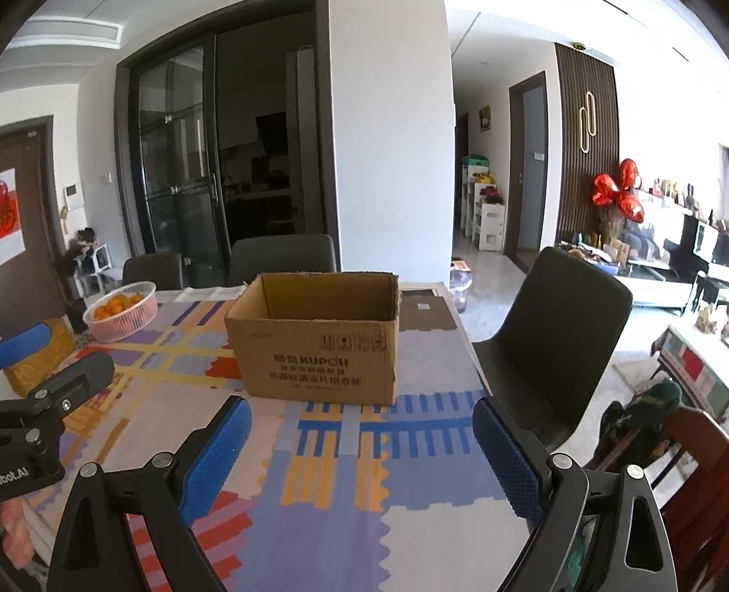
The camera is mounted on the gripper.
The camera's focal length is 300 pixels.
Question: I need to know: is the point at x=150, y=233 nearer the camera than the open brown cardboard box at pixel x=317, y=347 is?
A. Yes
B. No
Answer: B. No

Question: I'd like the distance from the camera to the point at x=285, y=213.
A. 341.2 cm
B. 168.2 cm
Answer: A. 341.2 cm

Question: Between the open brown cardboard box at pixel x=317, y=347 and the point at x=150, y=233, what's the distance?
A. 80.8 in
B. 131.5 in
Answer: A. 80.8 in

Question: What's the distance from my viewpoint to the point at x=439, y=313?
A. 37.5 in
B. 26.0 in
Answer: B. 26.0 in

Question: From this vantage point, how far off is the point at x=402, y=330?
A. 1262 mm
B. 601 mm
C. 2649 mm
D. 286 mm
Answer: B. 601 mm

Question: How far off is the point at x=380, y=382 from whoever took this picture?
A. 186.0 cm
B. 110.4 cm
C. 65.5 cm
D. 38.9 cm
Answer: D. 38.9 cm

